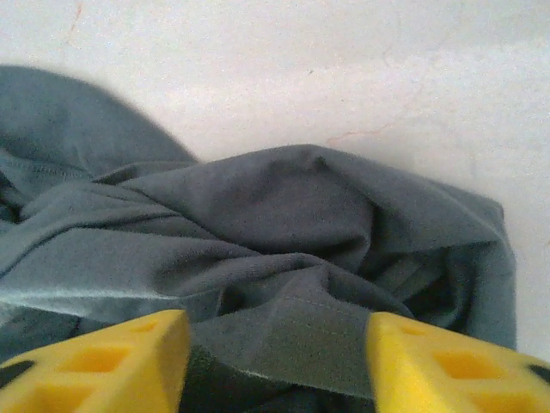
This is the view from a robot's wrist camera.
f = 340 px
the spot at pixel (529, 136) range from camera (cm): 13.8
depth reading for the t-shirt at (292, 216) (cm): 14.4
the spot at pixel (174, 45) z-depth (cm): 17.7
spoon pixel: No spoon in this image.
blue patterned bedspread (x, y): Not visible.
